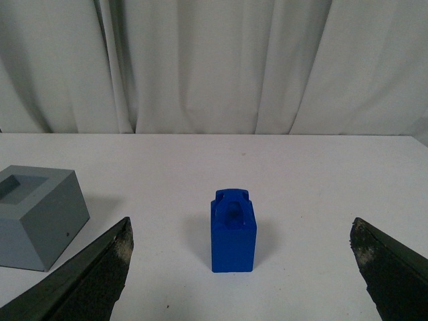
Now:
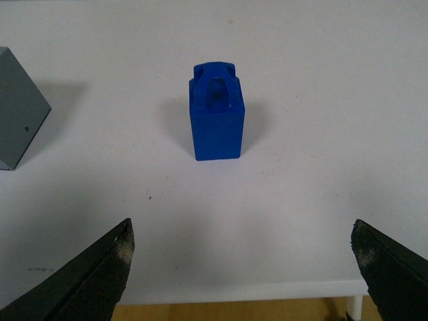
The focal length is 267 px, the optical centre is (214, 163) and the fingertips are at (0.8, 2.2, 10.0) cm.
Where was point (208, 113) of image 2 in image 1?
[226, 229]
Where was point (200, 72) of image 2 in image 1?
[221, 196]
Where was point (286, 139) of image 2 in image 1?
[294, 255]
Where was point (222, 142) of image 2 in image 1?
[237, 256]
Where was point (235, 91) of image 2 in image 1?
[249, 211]
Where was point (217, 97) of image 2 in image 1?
[234, 216]
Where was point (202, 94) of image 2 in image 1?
[222, 213]
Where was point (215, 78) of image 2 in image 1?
[232, 201]
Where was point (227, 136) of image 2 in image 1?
[241, 247]
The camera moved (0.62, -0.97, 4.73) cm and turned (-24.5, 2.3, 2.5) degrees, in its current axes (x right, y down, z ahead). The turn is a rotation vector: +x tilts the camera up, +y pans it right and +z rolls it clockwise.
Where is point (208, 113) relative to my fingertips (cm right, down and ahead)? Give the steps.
Same point in image 1: (226, 229)
Lens distortion: small
Corrected for the turn = (226, 229) rotated by (24.5, -2.3, -2.5) degrees = (215, 113)
Parallax in x = 215 − 208 = 7 px, too small to triangulate
Depth ≈ 21.7 cm
Right of the camera = (x − centre x) × depth ÷ focal length = (208 − 214) × 21.7 ÷ 267 = -0.5 cm
Down from the camera = (y − centre y) × depth ÷ focal length = (113 − 163) × 21.7 ÷ 267 = -4.1 cm
Offset = (right, down, depth) − fingertips = (-0.5, -4.1, 21.7) − (0.8, 2.2, 10.0) = (-1.3, -6.3, 11.7) cm
If I closed now, would that point be between the fingertips? no
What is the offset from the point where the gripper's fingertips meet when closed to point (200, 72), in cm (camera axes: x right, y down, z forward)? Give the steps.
Same point in image 1: (221, 196)
Lens distortion: small
Corrected for the turn = (221, 196) rotated by (24.5, -2.3, -2.5) degrees = (209, 79)
Parallax in x = 209 − 200 = 9 px, too small to triangulate
Depth ≈ 22.2 cm
Right of the camera = (x − centre x) × depth ÷ focal length = (200 − 214) × 22.2 ÷ 267 = -1.2 cm
Down from the camera = (y − centre y) × depth ÷ focal length = (72 − 163) × 22.2 ÷ 267 = -7.6 cm
Offset = (right, down, depth) − fingertips = (-1.2, -7.6, 22.2) − (0.8, 2.2, 10.0) = (-2.0, -9.8, 12.2) cm
If I closed now, would that point be between the fingertips? no
